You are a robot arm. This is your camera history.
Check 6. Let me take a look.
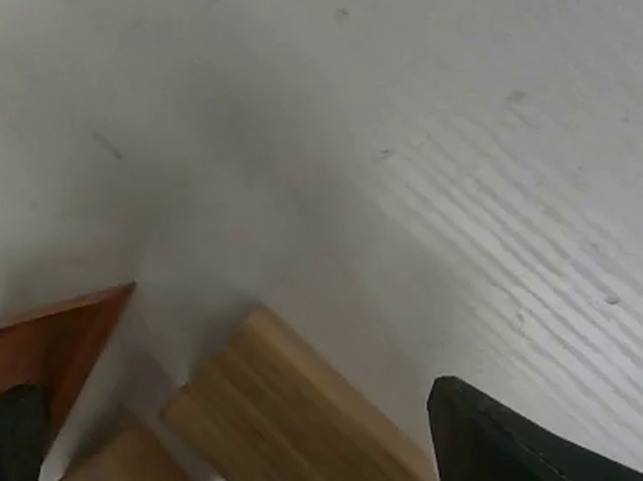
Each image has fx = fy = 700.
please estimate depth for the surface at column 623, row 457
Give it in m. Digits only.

0.174

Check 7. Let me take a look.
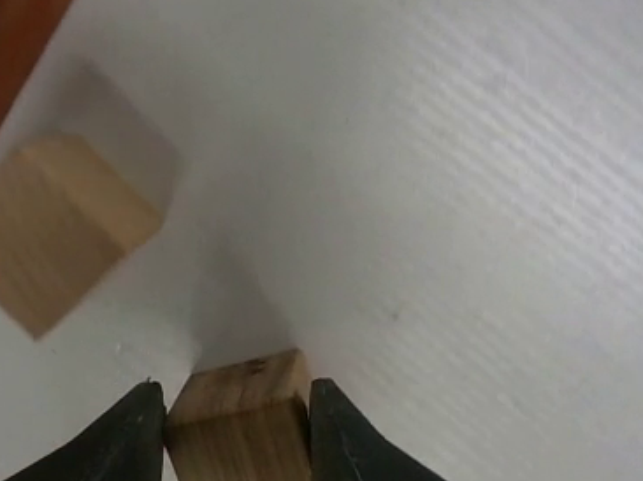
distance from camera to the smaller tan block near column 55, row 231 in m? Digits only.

0.132

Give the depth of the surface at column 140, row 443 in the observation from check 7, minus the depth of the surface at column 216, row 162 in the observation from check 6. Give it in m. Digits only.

-0.061

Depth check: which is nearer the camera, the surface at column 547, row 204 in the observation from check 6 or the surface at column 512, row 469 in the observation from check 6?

surface at column 512, row 469 in the observation from check 6

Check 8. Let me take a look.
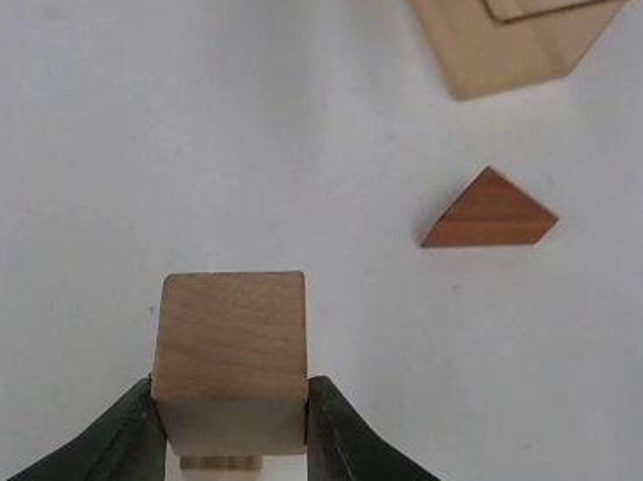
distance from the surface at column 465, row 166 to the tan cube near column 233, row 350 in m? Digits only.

0.268

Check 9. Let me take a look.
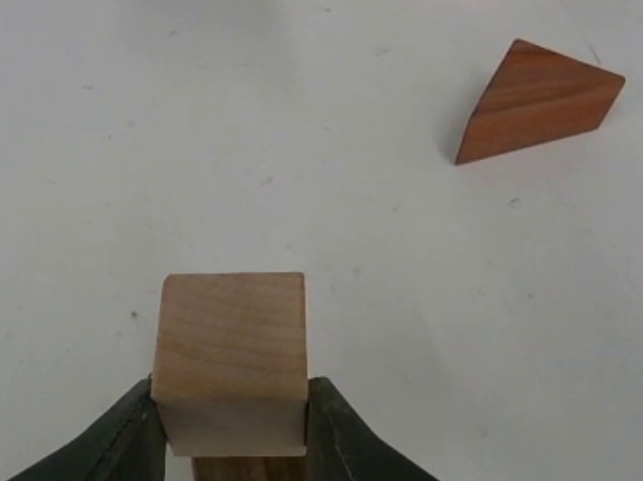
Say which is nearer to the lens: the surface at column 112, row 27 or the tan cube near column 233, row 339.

tan cube near column 233, row 339

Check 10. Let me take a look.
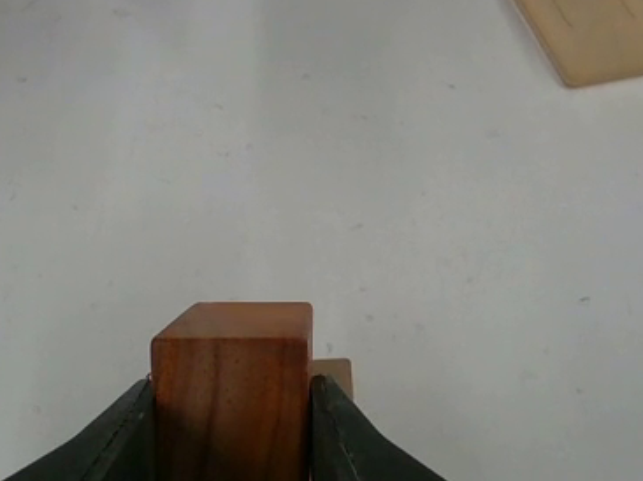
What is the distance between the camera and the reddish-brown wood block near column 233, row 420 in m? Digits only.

0.127

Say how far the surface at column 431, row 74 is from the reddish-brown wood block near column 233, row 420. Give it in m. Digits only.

0.256

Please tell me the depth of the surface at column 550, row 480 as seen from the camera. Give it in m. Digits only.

0.240

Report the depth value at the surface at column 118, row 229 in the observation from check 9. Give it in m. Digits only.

0.263

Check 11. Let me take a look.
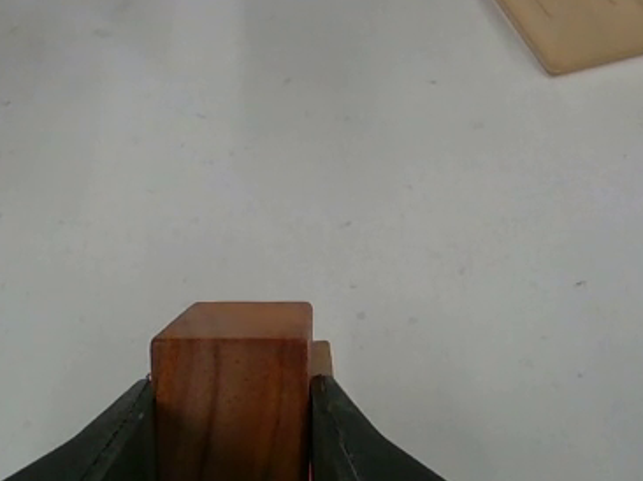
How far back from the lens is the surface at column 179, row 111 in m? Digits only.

0.333

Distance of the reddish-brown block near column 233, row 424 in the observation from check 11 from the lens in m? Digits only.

0.127

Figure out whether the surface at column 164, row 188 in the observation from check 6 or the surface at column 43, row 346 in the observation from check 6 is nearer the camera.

surface at column 43, row 346 in the observation from check 6

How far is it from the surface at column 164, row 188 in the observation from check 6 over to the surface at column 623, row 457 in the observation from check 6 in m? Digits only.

0.132

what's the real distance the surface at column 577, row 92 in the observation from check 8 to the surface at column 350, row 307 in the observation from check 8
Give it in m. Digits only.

0.186

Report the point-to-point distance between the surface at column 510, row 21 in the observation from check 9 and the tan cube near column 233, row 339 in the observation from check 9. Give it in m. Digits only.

0.235

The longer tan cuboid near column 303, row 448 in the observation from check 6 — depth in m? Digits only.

0.152

